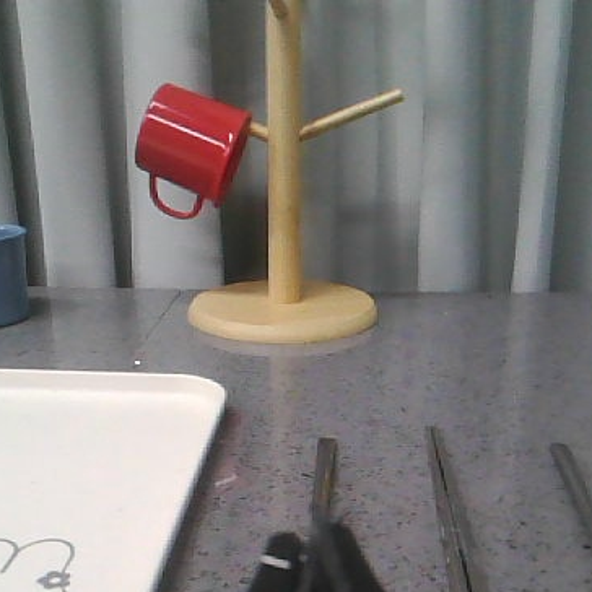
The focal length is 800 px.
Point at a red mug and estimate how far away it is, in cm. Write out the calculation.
Location: (194, 137)
Edges: (138, 137), (232, 172)
Span in pixels = sqrt((232 - 138)^2 + (172 - 137)^2) = 100 px
True span: about 7.2 cm
Distance from the camera = focal length * true span / span in pixels = 800 * 7.2 / 100 = 57.6 cm
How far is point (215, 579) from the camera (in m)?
0.297
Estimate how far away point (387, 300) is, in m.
0.692
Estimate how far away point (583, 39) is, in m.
0.654
